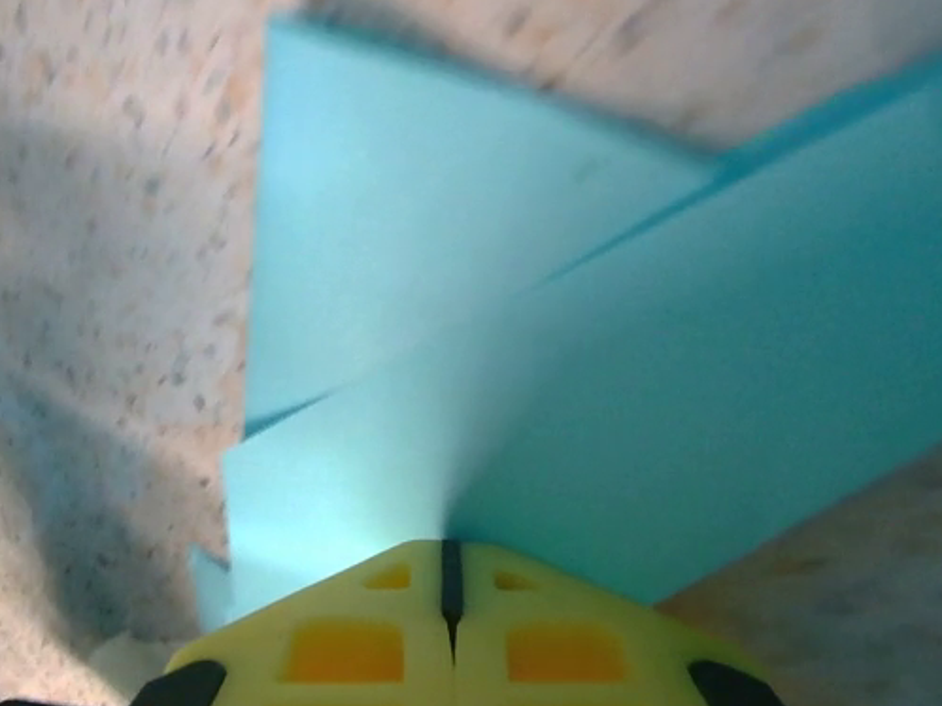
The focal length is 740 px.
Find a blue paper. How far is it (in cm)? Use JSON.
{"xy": [627, 423], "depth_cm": 7.4}
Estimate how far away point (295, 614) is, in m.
0.07
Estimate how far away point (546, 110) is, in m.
0.07
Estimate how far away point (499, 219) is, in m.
0.07
